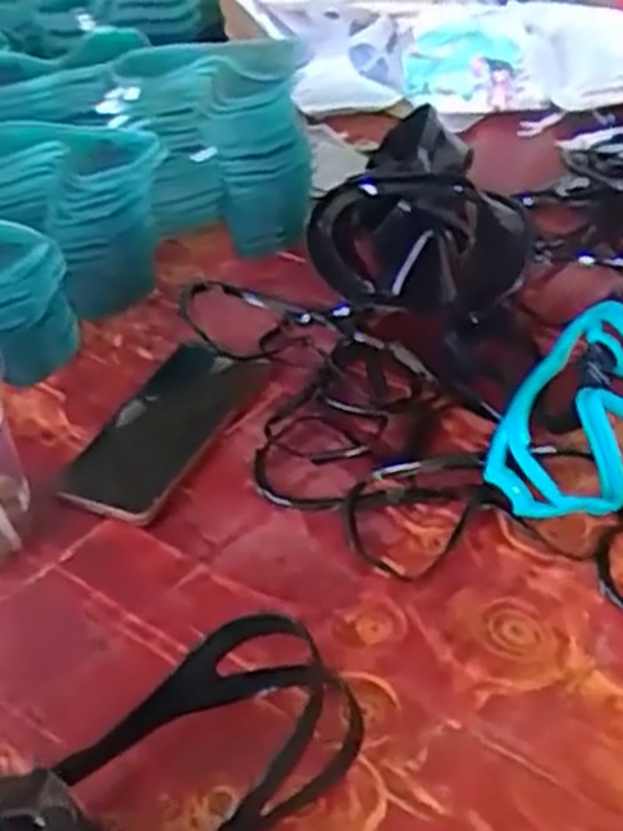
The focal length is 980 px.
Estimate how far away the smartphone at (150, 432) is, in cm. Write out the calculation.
Opposite edges: (222, 355), (91, 511)
Physical size across the view: about 13.3 cm
Size in the image = sqrt((222 - 91)^2 + (511 - 355)^2) = 204 px
Depth = focal length * physical size / size in the image = 980 * 13.3 / 204 = 63.9 cm
